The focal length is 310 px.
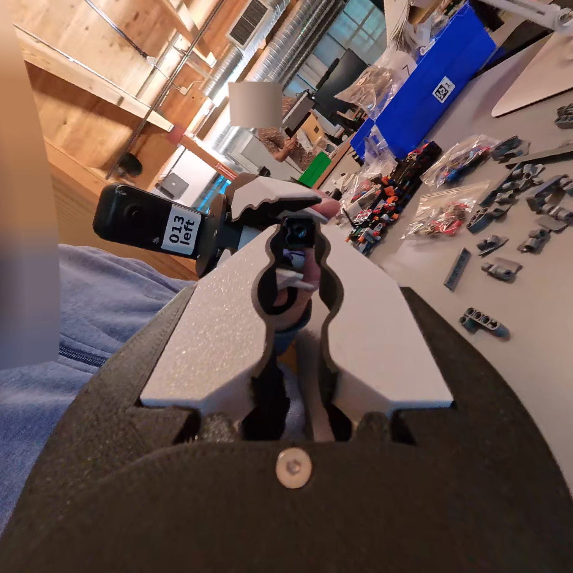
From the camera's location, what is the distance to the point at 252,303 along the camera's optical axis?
0.09 meters

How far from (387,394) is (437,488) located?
19 millimetres

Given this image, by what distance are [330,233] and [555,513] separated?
93 millimetres

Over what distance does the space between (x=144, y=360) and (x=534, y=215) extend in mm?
277

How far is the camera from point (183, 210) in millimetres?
264

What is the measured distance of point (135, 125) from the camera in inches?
186.59

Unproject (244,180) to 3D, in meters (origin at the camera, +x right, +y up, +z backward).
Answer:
(-0.030, 0.078, -0.216)

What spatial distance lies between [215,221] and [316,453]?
0.728ft

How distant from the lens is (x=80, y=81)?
2967 millimetres

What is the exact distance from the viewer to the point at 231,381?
0.07 meters

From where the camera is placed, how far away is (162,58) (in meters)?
4.00

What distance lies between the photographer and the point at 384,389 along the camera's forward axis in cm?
6.7

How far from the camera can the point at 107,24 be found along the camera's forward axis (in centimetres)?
312.0

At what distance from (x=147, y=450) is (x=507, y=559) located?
0.06m

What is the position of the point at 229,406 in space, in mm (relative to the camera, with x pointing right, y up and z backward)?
(-12, -26, -70)

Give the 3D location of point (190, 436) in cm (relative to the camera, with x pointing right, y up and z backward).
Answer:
(-1.9, -2.9, -6.4)

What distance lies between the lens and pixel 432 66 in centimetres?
54.1
